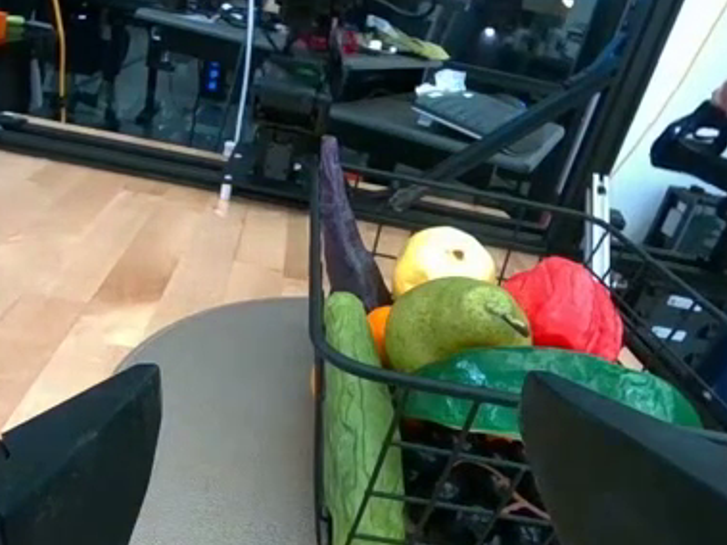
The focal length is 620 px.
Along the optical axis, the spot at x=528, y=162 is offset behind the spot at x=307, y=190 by 21.2 centimeters.
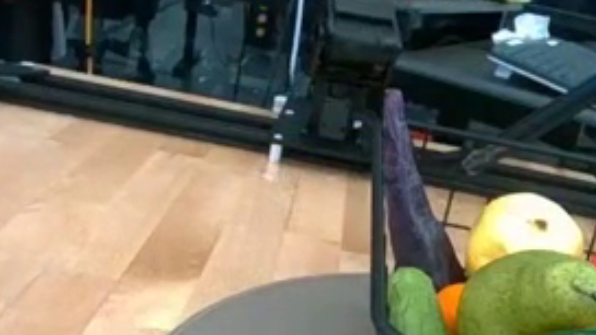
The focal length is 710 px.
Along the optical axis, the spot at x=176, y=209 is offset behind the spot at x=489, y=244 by 17.1 centimeters.
